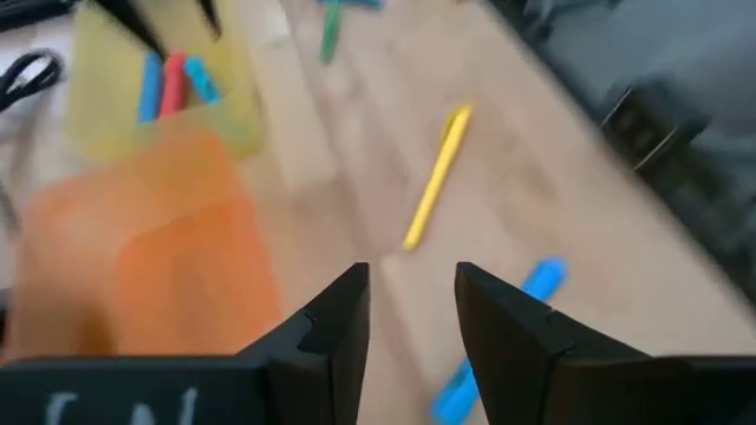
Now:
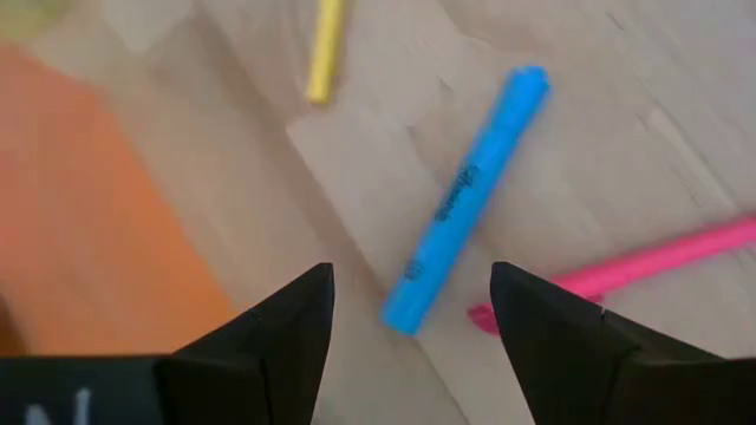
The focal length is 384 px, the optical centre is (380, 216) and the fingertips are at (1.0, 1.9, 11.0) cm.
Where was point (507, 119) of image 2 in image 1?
[535, 290]
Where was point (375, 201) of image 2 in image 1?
[435, 323]
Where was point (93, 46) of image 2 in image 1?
[265, 178]
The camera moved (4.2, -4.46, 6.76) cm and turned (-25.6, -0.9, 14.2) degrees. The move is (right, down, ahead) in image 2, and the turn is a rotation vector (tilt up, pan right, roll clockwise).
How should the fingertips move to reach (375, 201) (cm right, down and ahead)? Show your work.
Match in image 1: (435, 323)
Lens distortion: small
With the camera's turn undone = (435, 323) rotated by (25.6, 0.9, -14.2) degrees = (443, 132)
Parallax in y = 132 - 201 = -69 px
Pixels from centre = 132 - 216 = -84 px
Depth = (focal length · move down - pixels from centre · move ahead) / parallax = (384 · (-4.46) - (-84) · 6.76) / (-69) = (-1712.64 - (-567.84)) / (-69) = -1144.8 / (-69) = 16.6 cm
Right of the camera = (x - centre x) · depth / focal length = (375 - 380) · 16.6 / 384 = -0.2 cm
Down from the camera = (y - centre y) · depth / focal length = (201 - 216) · 16.6 / 384 = -0.6 cm
Offset = (right, down, depth) - fingertips = (-0.2, -0.6, 16.6) - (1.0, 1.9, 11.0) = (-1.2, -2.5, 5.6) cm
Would the fingertips close on that exact spot? no
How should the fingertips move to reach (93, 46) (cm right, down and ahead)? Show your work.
Match in image 1: (265, 178)
Lens distortion: small
With the camera's turn undone = (265, 178) rotated by (25.6, 0.9, -14.2) degrees = (226, 22)
Parallax in x = 226 - 93 = 133 px
Pixels from centre = 226 - 380 = -154 px
Depth = (focal length · move right - pixels from centre · move ahead) / parallax = (384 · 4.2 - (-154) · 6.76) / 133 = (1612.8 - (-1041.04)) / 133 = 2653.84 / 133 = 20.0 cm
Right of the camera ≈ -15.2 cm
Down from the camera ≈ -8.9 cm
Offset = (right, down, depth) - fingertips = (-15.2, -8.9, 20.0) - (1.0, 1.9, 11.0) = (-16.2, -10.8, 9.0) cm
Would the fingertips close on that exact spot? no
